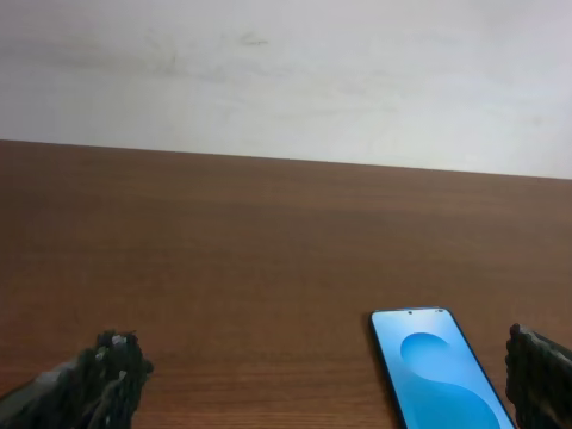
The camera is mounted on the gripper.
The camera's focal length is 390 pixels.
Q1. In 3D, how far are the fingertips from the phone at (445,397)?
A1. approx 218 mm

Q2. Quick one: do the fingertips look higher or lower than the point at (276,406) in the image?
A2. higher

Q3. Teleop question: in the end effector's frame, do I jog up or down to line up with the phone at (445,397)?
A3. down

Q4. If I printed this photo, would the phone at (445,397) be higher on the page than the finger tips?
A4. no

